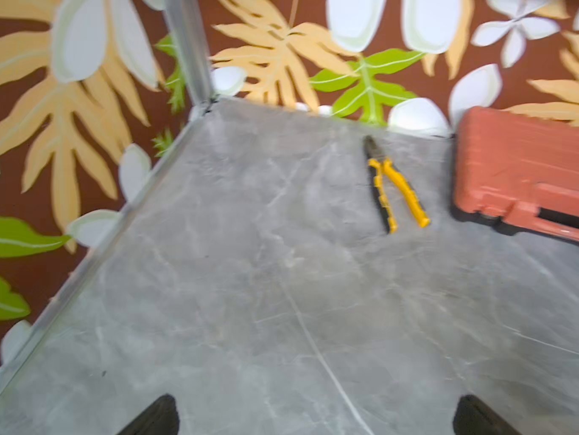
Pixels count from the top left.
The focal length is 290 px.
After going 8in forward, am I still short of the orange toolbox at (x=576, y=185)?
Yes

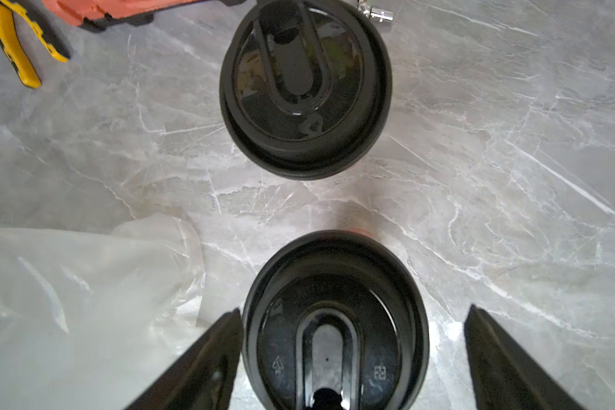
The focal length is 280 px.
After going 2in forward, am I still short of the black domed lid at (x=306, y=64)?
Yes

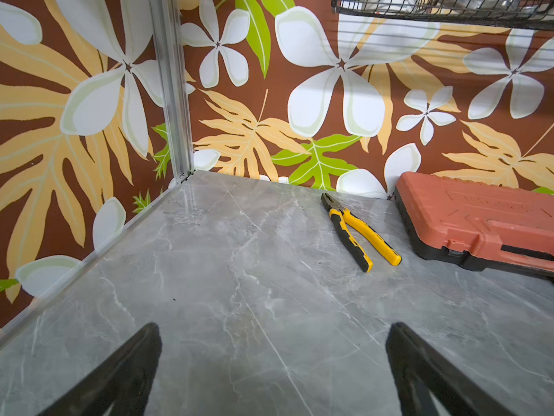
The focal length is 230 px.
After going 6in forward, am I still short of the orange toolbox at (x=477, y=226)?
Yes

